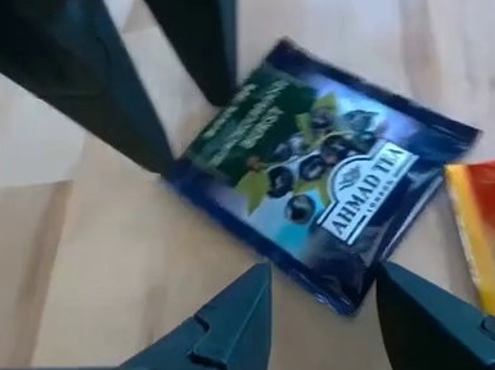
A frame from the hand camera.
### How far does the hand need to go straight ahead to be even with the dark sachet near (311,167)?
The dark sachet near (311,167) is 12 millimeters ahead.

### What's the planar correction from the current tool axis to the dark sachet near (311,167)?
You'd move 5 millimeters to the left and 27 millimeters up.

